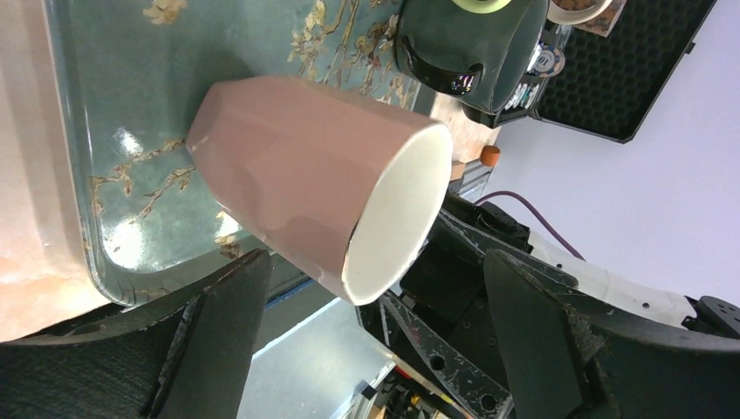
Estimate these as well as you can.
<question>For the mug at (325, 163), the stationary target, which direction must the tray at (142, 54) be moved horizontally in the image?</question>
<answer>Right.</answer>
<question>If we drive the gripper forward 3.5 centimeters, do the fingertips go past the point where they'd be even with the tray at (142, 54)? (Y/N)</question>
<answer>N.</answer>
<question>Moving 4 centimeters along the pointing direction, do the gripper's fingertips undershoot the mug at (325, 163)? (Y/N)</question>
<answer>N.</answer>
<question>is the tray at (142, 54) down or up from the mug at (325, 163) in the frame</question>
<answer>Up.</answer>
